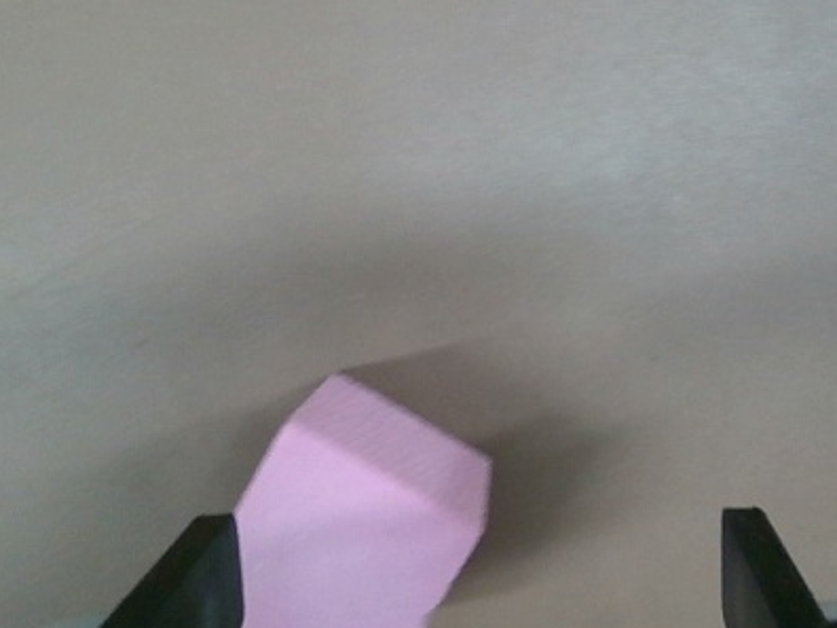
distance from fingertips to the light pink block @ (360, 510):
0.07 m.
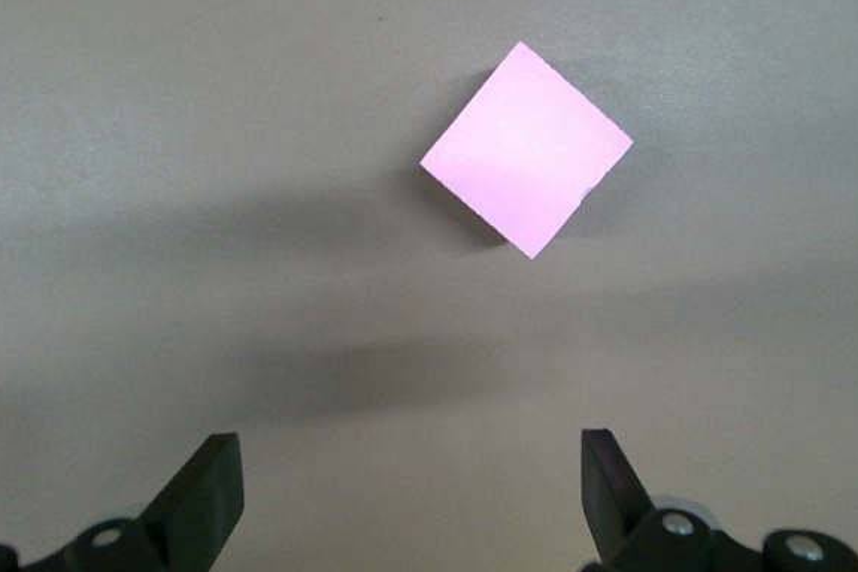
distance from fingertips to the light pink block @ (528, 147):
0.12 m.
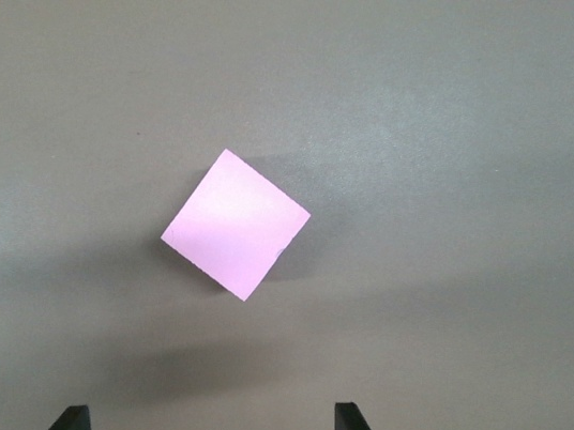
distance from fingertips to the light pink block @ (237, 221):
0.10 m.
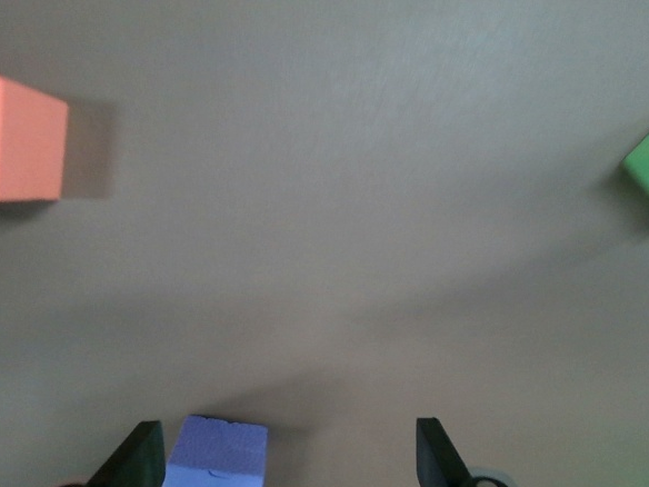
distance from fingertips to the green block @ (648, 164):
0.28 m.
